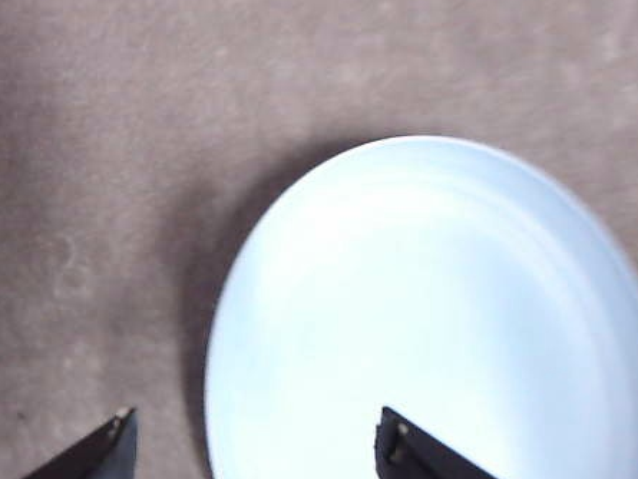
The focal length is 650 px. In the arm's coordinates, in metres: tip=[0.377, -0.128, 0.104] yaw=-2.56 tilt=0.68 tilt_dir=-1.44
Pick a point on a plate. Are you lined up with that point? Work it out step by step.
Plate: at (426, 277)
Going straight down, the gripper lands at: (164, 443)
Offset right in the image ≈ 0.105 m
Offset up in the image ≈ 0.067 m
Image right, in the arm's axes = (cos(yaw), sin(yaw)) = (cos(-2.56), sin(-2.56)) = (-0.836, -0.549)
Image up, in the arm's axes = (-sin(yaw), cos(yaw)) = (0.549, -0.836)
Move = offset right × image right + offset up × image up = 0.105 × (-0.836, -0.549) + 0.067 × (0.549, -0.836) = (-0.051, -0.114) m
New position = tip + move = (0.377, -0.128) + (-0.051, -0.114) = (0.326, -0.242) m
Length of the move = √((-0.051)² + (-0.114)²) = 0.125 m
Lined up (within 0.02 m)? 0.125 ≥ 0.02, so no
